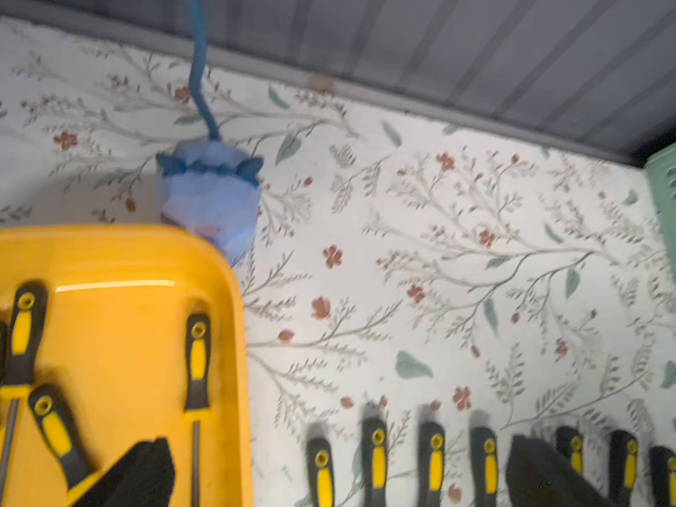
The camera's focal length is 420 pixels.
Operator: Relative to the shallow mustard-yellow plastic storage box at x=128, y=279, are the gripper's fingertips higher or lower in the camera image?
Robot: lower
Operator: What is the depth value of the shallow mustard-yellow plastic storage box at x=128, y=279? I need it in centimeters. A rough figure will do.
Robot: 28
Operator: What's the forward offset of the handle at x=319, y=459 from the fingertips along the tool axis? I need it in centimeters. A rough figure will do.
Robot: 12
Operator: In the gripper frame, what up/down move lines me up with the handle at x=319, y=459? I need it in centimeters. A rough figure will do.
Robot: 16 down
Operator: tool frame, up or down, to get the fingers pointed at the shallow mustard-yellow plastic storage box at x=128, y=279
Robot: down
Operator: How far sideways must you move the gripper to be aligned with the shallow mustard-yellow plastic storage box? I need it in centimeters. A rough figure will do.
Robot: 14 left
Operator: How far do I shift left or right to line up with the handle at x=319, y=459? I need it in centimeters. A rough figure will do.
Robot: 1 left
